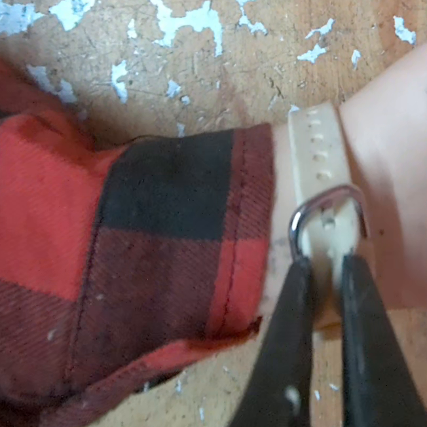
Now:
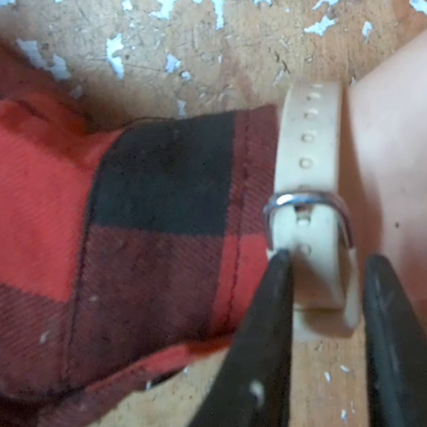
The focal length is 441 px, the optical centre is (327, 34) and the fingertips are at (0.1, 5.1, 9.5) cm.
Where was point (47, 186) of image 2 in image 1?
[60, 191]
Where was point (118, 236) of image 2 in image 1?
[125, 237]
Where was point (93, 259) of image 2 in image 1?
[100, 259]
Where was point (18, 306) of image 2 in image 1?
[28, 305]
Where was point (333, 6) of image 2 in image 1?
[324, 35]
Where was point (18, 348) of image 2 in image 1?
[26, 345]
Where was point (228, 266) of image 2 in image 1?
[225, 270]
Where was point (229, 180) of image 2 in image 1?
[227, 188]
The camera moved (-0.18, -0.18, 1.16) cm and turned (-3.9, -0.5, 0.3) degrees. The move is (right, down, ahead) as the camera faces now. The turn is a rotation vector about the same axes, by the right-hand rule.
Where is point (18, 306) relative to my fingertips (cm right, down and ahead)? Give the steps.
Match in image 1: (28, 305)
Lens distortion: small
Without the rotation = (28, 305) rotated by (3.9, 0.5, -0.3) degrees = (46, 265)
Parallax in y = 265 − 306 = -41 px
Pixels from centre = 265 − 34 = 231 px
Depth = (focal length × move down − pixels from centre × move ahead) / parallax = (441 × (-0.18) − 231 × 1.16) / (-41) = (-79.38 − 267.96) / (-41) = -347.34 / (-41) = 8.5 cm
Right of the camera ≈ -5.9 cm
Down from the camera ≈ 4.9 cm
Offset = (right, down, depth) − fingertips = (-5.9, 4.9, 8.5) − (0.1, 5.1, 9.5) = (-6.0, -0.2, -1.0) cm
Between the fingers? no
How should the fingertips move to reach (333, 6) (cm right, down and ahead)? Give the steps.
Match in image 1: (324, 35)
Lens distortion: small
Without the rotation = (324, 35) rotated by (3.9, 0.5, -0.3) degrees = (328, 5)
Parallax in x = 328 − 333 = -5 px, too small to triangulate
Depth by eye ≈ 15.5 cm
Right of the camera = (x − centre x) × depth / focal length = (333 − 327) × 15.5 / 441 = 0.2 cm
Down from the camera = (y − centre y) × depth / focal length = (6 − 34) × 15.5 / 441 = -1.0 cm
Offset = (right, down, depth) − fingertips = (0.2, -1.0, 15.5) − (0.1, 5.1, 9.5) = (0.1, -6.1, 6.0) cm
Between the fingers? no
